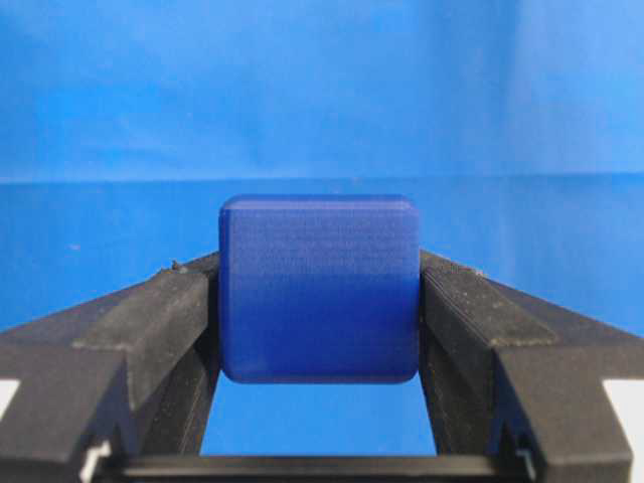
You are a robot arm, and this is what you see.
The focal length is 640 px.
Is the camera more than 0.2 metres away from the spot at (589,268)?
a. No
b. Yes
b.
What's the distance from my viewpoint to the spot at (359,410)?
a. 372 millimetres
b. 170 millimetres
a.
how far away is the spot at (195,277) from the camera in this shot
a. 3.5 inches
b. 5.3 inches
b.
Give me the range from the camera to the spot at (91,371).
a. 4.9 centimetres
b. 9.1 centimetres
b.
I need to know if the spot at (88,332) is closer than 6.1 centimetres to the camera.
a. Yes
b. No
b.
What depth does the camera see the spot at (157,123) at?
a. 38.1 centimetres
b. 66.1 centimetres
a.
